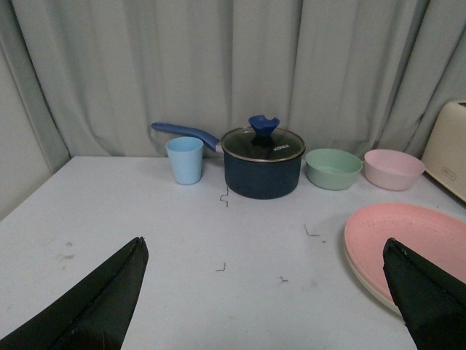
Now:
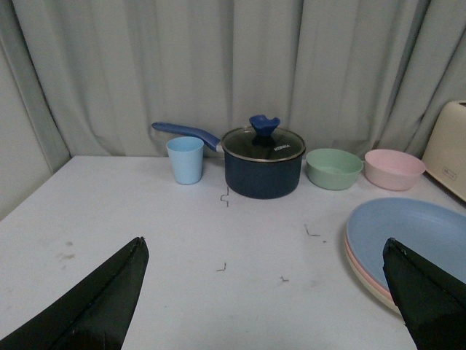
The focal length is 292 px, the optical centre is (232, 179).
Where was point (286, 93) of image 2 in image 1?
[285, 93]
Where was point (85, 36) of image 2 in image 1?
[84, 36]
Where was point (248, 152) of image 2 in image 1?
[248, 152]
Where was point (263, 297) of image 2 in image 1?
[263, 297]
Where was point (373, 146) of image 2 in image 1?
[373, 146]
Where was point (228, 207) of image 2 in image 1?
[227, 207]
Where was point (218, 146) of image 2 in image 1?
[218, 146]
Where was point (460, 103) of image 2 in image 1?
[459, 103]
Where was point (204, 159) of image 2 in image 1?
[204, 159]
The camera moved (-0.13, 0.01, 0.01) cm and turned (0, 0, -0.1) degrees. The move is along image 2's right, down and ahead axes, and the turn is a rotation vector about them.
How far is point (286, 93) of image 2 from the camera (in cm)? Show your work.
Same point in image 1: (285, 93)
Lens distortion: small
Corrected for the turn = (285, 93) rotated by (0, 0, 0.1) degrees = (285, 93)
Parallax in x = 285 − 286 = -1 px, too small to triangulate
Depth by eye ≈ 60.4 cm
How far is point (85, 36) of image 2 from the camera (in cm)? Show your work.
Same point in image 1: (84, 36)
Lens distortion: small
Corrected for the turn = (84, 36) rotated by (0, 0, 0.1) degrees = (84, 36)
Parallax in x = 84 − 85 = -1 px, too small to triangulate
Depth by eye ≈ 55.1 cm
